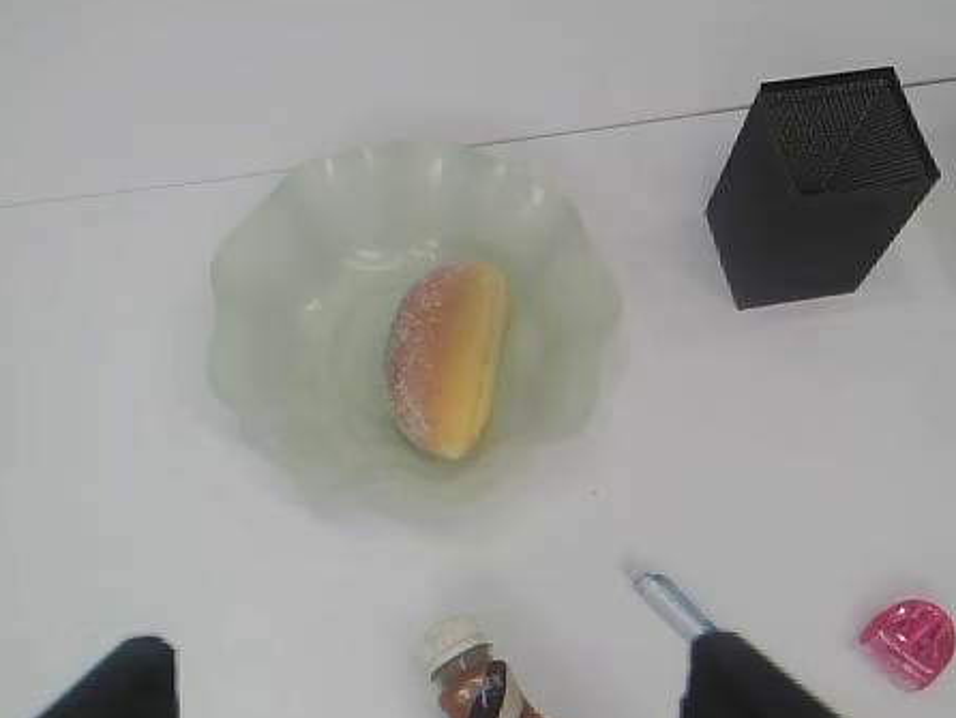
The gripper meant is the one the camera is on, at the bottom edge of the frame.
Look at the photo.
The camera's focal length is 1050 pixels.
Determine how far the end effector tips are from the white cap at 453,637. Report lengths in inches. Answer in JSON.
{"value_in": 15.3}

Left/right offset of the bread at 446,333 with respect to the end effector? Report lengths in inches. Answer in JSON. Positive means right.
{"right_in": 0.5}

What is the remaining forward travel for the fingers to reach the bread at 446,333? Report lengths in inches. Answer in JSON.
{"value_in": 16.7}

